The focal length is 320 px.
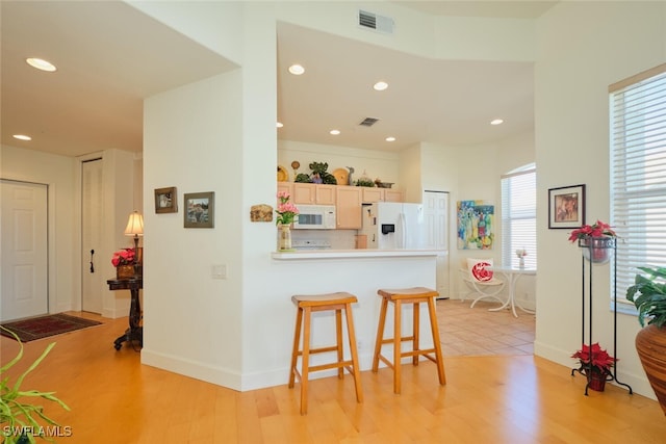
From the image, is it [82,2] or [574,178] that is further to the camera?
[574,178]

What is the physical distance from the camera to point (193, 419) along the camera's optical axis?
2.14 m

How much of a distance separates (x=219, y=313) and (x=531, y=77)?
3993 mm

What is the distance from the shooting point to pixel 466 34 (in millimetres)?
3172

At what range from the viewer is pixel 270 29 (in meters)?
2.63

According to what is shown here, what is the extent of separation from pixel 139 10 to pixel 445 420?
127 inches

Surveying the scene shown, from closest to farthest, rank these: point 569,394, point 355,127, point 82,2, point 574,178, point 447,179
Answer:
1. point 82,2
2. point 569,394
3. point 574,178
4. point 355,127
5. point 447,179

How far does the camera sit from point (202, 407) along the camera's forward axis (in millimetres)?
2291

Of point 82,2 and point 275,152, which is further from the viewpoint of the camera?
point 275,152

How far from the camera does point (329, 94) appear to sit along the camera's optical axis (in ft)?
12.6

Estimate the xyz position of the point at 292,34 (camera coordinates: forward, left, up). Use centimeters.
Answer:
(275, 34, 159)

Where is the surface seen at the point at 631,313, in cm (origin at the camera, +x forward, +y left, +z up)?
(246, -227, -70)

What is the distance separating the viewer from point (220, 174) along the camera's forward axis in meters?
2.69

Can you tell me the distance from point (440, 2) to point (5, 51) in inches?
137

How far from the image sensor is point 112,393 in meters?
2.49

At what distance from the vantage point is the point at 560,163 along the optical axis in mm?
3016

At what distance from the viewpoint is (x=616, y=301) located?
2.56 m

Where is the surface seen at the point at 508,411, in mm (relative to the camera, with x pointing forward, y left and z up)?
(2217, -1203, -1299)

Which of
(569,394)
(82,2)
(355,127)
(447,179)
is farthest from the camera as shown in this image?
(447,179)

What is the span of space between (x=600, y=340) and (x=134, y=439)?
11.5 feet

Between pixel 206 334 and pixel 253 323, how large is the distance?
0.48 m

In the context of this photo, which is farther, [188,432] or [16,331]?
[16,331]

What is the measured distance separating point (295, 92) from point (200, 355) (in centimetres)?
294
